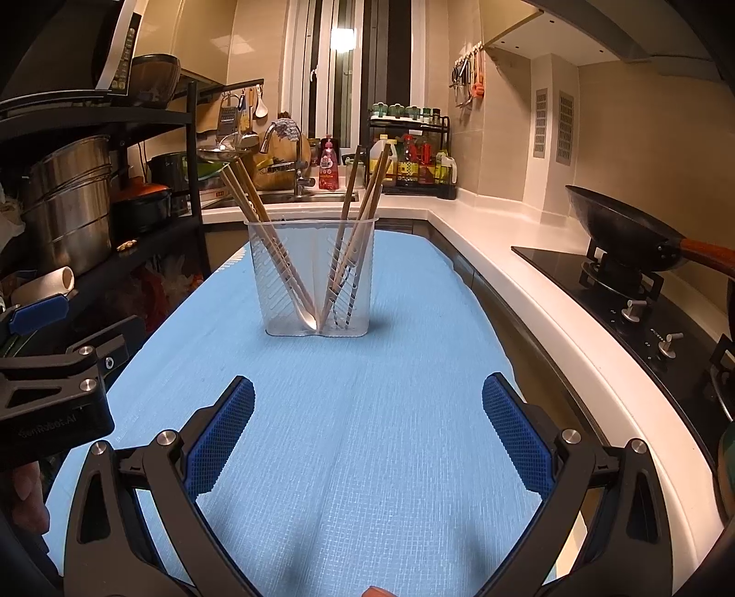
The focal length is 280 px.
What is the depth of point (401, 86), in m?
1.199
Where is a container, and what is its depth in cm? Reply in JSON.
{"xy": [307, 241], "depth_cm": 30.9}
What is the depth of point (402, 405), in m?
0.266
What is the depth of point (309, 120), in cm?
130.4
